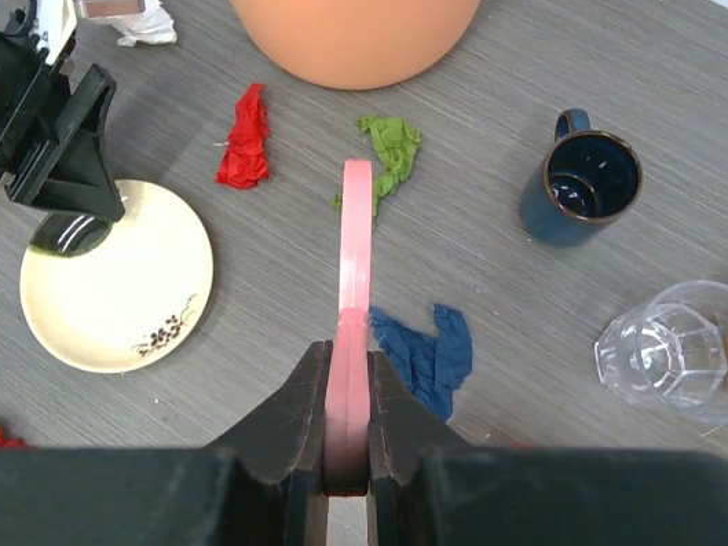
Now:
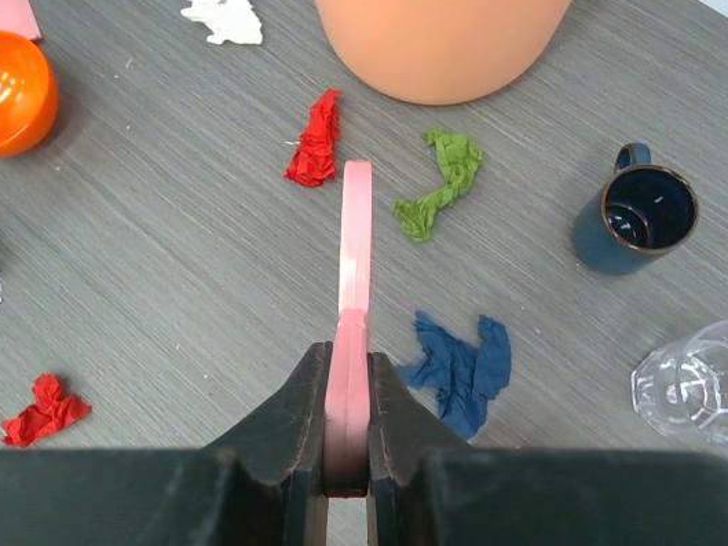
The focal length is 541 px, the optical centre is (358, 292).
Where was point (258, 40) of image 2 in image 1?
[172, 38]
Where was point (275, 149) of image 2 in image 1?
[204, 152]
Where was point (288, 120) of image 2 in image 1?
[214, 120]
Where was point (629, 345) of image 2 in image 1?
[589, 317]
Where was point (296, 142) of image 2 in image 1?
[225, 143]
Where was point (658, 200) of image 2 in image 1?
[602, 165]
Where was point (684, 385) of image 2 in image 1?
[647, 351]
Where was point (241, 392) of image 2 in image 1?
[196, 413]
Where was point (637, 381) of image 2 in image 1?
[601, 353]
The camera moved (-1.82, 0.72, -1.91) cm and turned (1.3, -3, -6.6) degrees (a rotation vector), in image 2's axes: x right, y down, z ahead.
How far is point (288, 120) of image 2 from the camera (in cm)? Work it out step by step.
In image 1: (214, 120)
Lens distortion: small
Without the rotation = (214, 120) rotated by (-1.3, 3, 6.6) degrees = (264, 122)
Parallax in x = 264 - 288 = -24 px
Pixels from centre = 264 - 358 = -94 px
Depth = (focal length × move right - pixels from centre × move ahead) / parallax = (541 × (-1.82) - (-94) × (-1.91)) / (-24) = (-984.62 - 179.54) / (-24) = -1164.16 / (-24) = 48.5 cm
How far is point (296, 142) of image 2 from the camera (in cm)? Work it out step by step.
In image 1: (225, 143)
Lens distortion: small
Without the rotation = (225, 143) rotated by (-1.3, 3, 6.6) degrees = (272, 145)
Parallax in x = 272 - 296 = -24 px
Pixels from centre = 272 - 358 = -86 px
Depth = (focal length × move right - pixels from centre × move ahead) / parallax = (541 × (-1.82) - (-86) × (-1.91)) / (-24) = (-984.62 - 164.26) / (-24) = -1148.88 / (-24) = 47.9 cm
